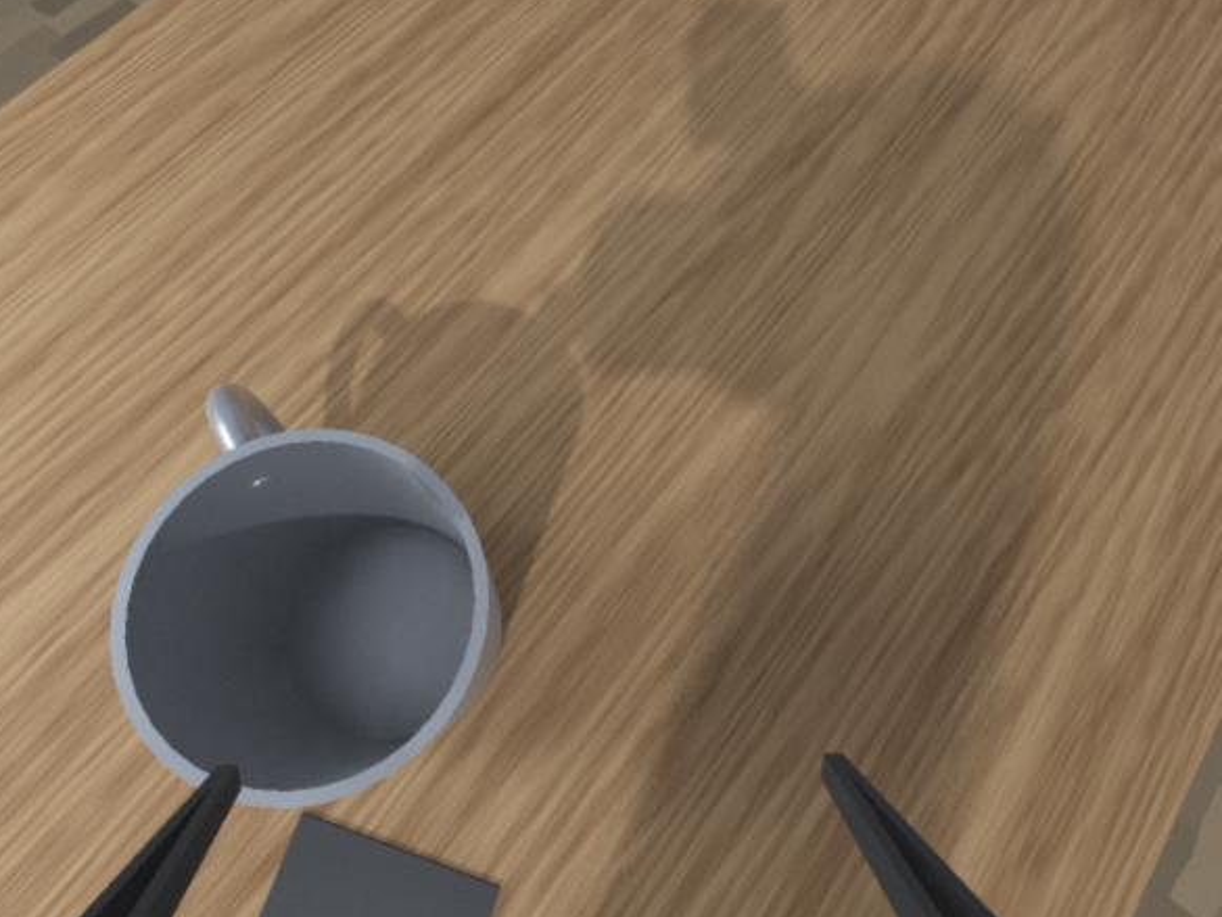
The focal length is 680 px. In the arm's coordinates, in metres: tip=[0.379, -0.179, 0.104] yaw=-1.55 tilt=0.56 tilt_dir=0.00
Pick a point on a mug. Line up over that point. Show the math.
Mug: pixel (301, 610)
Spot straight below the gripper: (526, 708)
Offset right in the image ≈ -0.079 m
Offset up in the image ≈ 0.034 m
Image right, in the arm's axes = (cos(yaw), sin(yaw)) = (cos(-1.55), sin(-1.55)) = (0.021, -1.000)
Image up, in the arm's axes = (-sin(yaw), cos(yaw)) = (1.000, 0.021)
Move = offset right · image right + offset up · image up = -0.079 · (0.021, -1.000) + 0.034 · (1.000, 0.021) = (0.032, 0.080) m
Goal = tip + move = (0.379, -0.179) + (0.032, 0.080) = (0.411, -0.099) m
Distance to move = √(0.032² + 0.080²) = 0.086 m
Lined up already (within 0.02 m)? 0.086 ≥ 0.02, so no
